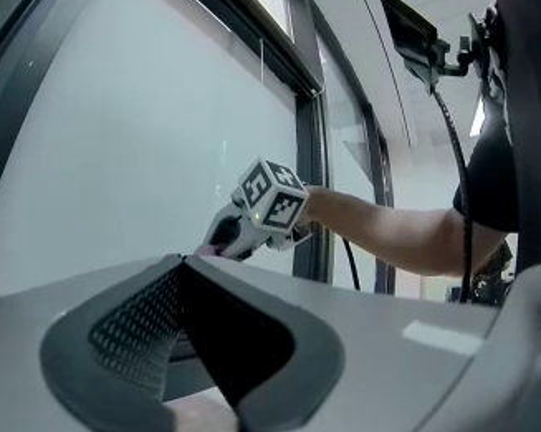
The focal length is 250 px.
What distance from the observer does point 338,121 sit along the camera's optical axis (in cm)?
166.5

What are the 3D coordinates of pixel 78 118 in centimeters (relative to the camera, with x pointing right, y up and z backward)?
(-27.0, 12.9, -26.5)

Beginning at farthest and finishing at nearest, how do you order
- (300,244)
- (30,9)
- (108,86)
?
(300,244), (108,86), (30,9)

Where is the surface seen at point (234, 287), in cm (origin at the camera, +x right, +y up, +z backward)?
(-1.2, -2.6, -9.2)

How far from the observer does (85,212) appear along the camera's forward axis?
0.945ft

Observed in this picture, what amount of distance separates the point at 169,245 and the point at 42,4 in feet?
1.409

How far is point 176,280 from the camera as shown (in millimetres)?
103

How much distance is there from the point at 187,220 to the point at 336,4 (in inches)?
74.38

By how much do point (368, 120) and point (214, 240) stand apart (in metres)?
2.782

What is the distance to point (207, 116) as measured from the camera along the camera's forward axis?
51.5cm

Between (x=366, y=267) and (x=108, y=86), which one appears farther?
(x=366, y=267)

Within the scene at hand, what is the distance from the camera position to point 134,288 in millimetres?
81

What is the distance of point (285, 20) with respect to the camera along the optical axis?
1.071 metres

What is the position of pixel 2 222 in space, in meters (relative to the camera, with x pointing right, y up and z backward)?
(-0.300, -0.033, -0.189)

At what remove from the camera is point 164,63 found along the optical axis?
403 millimetres

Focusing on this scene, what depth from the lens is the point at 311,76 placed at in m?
0.855

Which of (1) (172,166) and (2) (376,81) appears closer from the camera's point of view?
(1) (172,166)

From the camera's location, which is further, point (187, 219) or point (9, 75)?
point (187, 219)

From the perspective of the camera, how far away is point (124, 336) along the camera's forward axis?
75mm

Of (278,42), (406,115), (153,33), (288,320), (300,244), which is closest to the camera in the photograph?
(288,320)

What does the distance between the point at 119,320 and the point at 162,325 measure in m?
0.030

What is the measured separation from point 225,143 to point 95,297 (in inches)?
21.32

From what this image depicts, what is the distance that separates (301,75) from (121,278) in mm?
926
